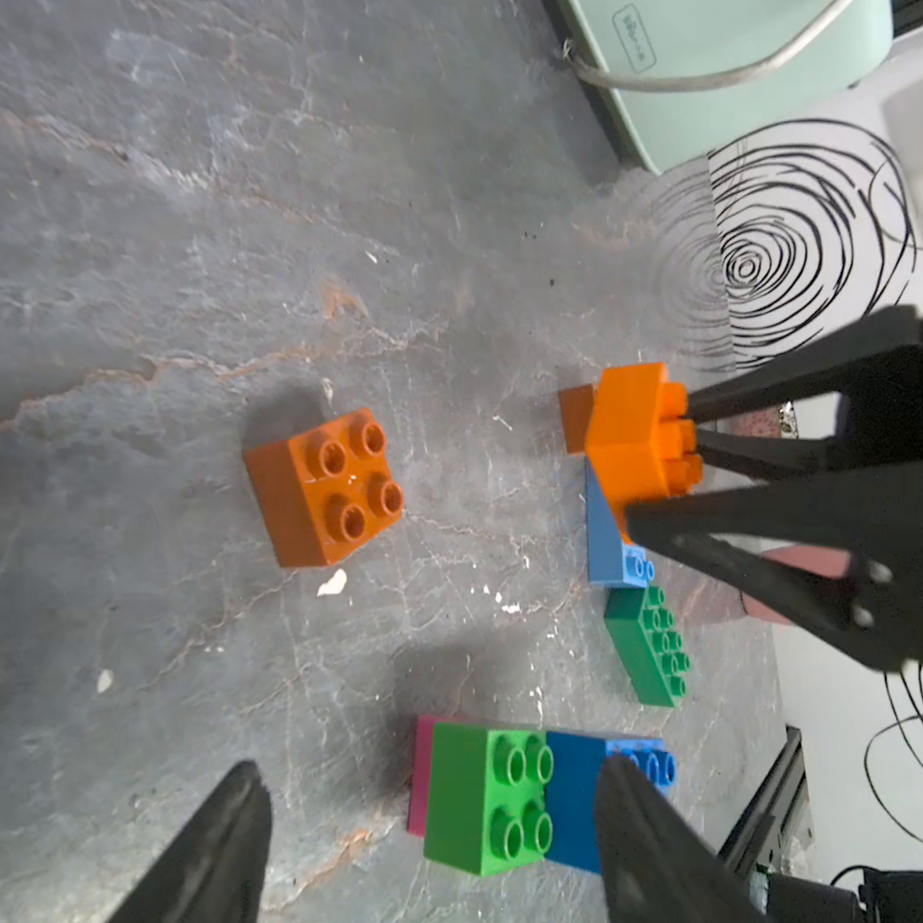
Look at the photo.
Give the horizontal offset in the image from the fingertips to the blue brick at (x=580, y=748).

4.4 centimeters to the right, approximately.

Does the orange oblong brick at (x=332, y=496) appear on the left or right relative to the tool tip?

Confirmed: left.

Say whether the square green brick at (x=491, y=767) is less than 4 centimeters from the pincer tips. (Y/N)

N

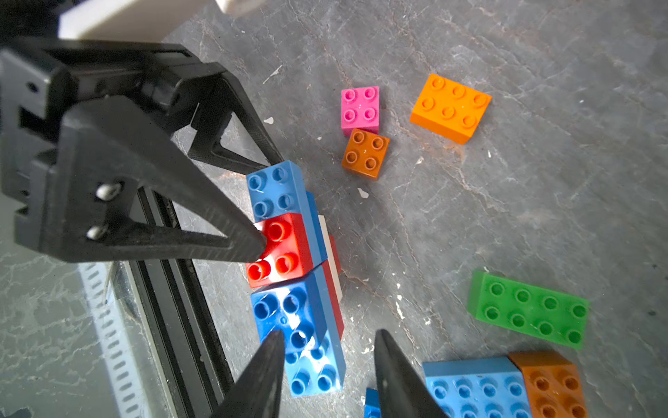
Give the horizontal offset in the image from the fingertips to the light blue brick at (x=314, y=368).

0.8 centimeters to the left, approximately.

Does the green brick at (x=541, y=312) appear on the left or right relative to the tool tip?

Confirmed: right.

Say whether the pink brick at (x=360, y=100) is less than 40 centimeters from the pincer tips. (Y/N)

Y

